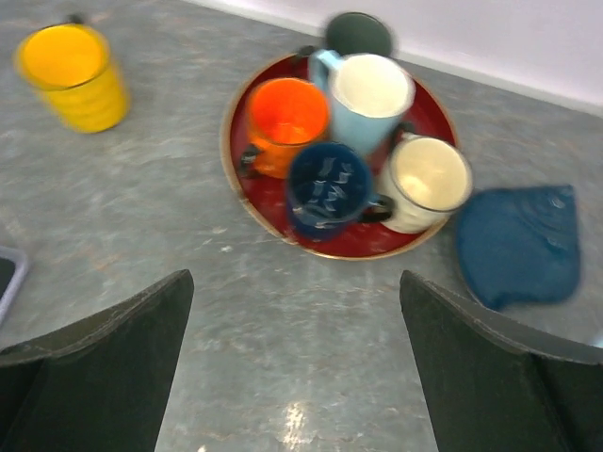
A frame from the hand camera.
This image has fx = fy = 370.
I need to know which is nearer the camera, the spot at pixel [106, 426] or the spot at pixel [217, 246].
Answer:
spot at pixel [106, 426]
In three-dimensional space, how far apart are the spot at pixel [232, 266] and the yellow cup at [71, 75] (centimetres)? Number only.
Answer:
30.1
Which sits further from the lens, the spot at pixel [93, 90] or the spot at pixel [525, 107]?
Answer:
spot at pixel [525, 107]
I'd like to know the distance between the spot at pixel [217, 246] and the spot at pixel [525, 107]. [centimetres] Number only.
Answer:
49.7
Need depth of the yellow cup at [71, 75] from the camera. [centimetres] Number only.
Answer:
43.6
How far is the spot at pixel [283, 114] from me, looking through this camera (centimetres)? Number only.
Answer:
43.3
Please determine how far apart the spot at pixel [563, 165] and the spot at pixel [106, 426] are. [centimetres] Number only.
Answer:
62.5
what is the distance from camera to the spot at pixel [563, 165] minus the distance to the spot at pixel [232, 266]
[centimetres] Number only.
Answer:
10.7
